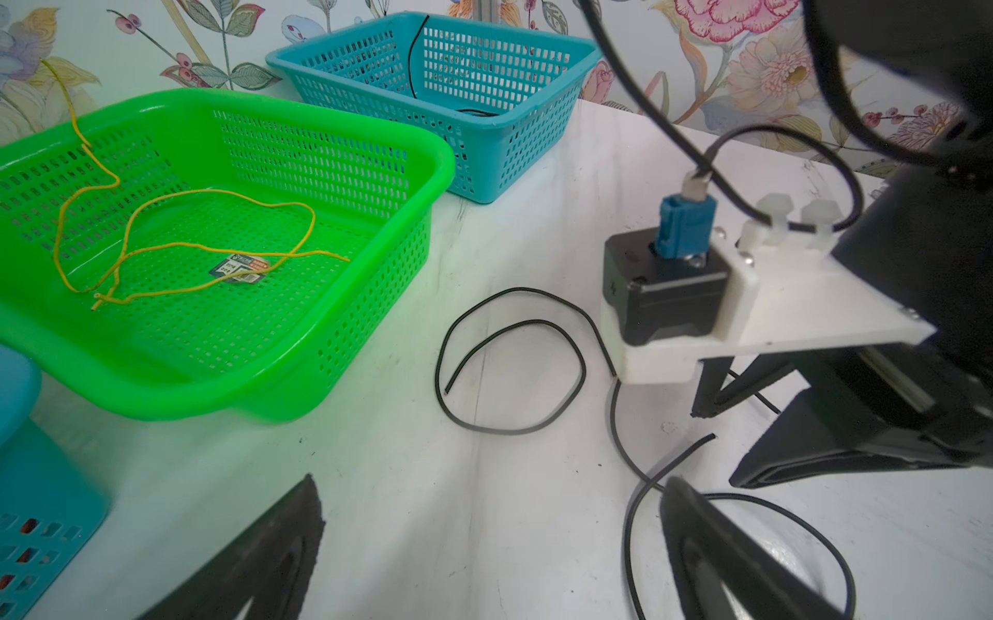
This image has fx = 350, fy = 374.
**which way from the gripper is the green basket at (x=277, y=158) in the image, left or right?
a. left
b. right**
a. left

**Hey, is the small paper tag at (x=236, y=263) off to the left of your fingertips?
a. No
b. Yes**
b. Yes

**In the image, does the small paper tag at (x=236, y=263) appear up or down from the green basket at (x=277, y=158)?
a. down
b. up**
a. down

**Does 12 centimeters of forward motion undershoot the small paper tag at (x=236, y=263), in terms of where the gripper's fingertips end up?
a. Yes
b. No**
a. Yes

